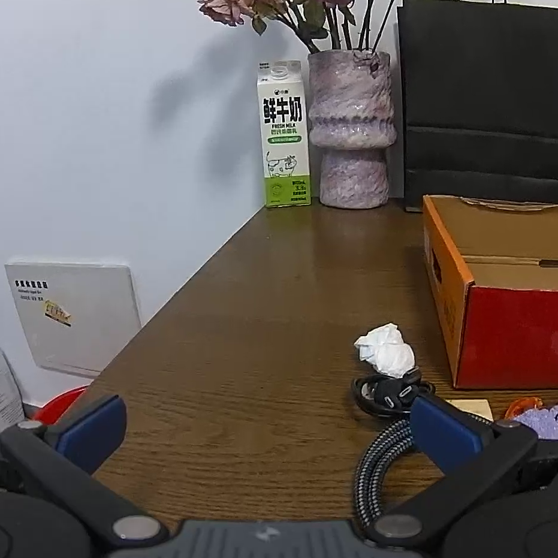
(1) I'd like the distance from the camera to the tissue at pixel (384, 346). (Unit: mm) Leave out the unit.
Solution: 279
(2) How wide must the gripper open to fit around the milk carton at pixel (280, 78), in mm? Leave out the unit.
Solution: 73
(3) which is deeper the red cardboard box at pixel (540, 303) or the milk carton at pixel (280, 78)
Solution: milk carton
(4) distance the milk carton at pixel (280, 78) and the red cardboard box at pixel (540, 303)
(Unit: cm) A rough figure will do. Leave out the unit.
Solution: 55
